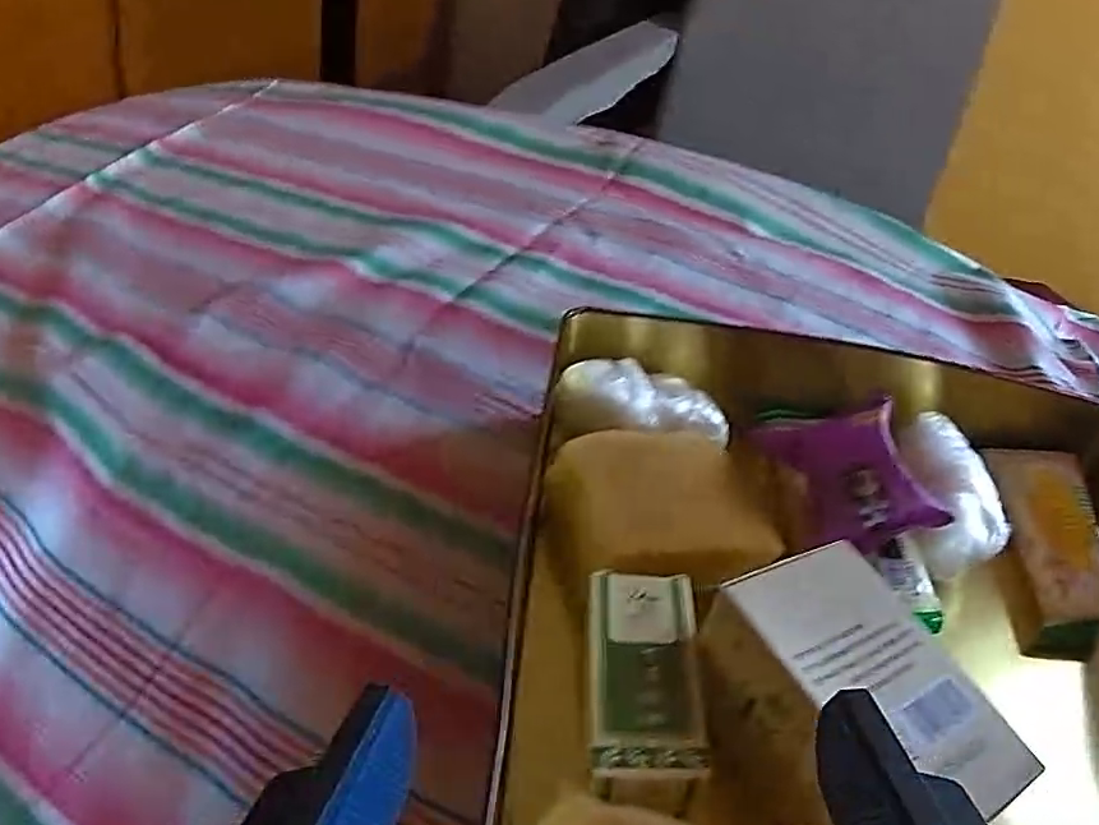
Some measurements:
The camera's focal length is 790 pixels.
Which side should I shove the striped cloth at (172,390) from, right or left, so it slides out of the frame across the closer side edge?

right

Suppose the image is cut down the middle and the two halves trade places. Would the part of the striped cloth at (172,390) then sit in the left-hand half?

no

